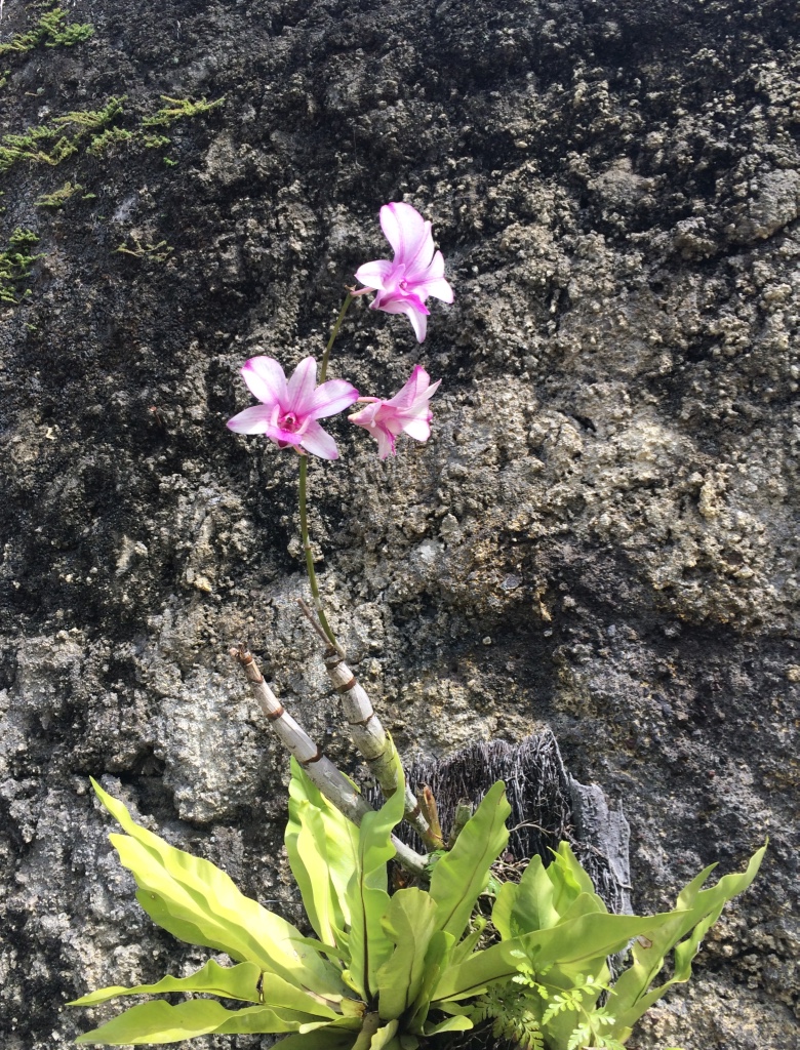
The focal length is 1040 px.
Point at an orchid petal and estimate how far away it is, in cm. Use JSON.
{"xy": [406, 233], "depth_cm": 55.0}
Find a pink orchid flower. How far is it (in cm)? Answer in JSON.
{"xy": [406, 268], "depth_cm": 55.2}
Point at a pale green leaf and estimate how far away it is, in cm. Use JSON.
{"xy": [214, 907], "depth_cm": 55.6}
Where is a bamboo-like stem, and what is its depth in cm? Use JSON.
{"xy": [369, 735], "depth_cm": 59.1}
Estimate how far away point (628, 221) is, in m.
0.773
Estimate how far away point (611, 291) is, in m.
0.759
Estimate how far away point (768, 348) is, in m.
0.695
